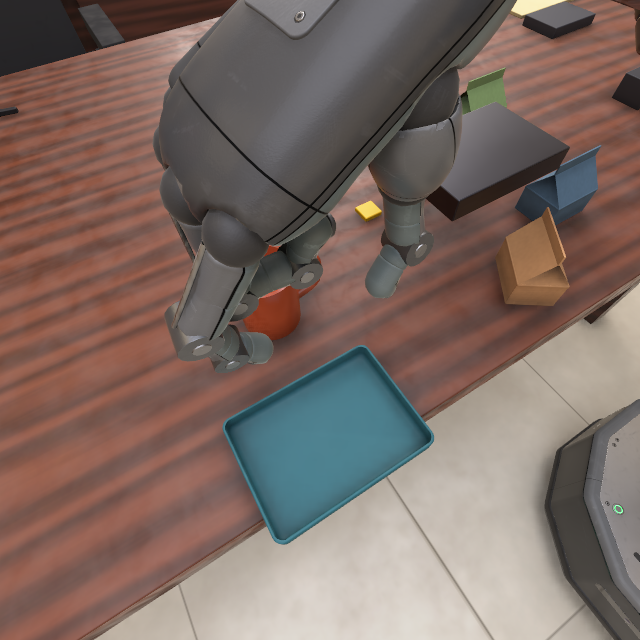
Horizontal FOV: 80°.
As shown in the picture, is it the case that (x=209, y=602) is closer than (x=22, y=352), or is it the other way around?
(x=22, y=352)

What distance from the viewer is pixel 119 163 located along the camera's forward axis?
0.666 meters

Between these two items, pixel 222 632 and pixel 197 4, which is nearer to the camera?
pixel 222 632

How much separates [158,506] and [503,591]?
37.63 inches

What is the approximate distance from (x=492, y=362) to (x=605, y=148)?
48.6 cm

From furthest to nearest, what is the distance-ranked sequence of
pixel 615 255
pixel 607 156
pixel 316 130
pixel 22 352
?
pixel 607 156 > pixel 615 255 > pixel 22 352 > pixel 316 130

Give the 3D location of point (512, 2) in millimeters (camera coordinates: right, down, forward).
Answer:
(52, -86, 103)

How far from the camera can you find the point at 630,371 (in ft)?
4.007

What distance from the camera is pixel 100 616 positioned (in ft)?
1.072

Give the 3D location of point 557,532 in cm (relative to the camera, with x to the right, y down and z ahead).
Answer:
(57.3, 51.3, 91.6)

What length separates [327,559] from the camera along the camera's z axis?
38.48 inches

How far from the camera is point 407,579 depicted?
3.114ft

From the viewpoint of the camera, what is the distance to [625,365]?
4.045 feet

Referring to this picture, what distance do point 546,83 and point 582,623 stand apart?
1.205m

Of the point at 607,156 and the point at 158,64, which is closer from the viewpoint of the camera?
the point at 607,156

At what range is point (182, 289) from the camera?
0.513 metres

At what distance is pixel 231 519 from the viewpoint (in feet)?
1.191

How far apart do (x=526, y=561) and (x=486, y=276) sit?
862mm

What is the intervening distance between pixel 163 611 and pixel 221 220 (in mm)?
1167

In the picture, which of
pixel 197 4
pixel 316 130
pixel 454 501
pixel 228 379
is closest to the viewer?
pixel 316 130

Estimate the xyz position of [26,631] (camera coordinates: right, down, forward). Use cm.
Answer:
(-25.0, 26.5, 32.3)

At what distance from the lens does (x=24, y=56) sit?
1221 mm

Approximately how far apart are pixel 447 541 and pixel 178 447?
2.888ft
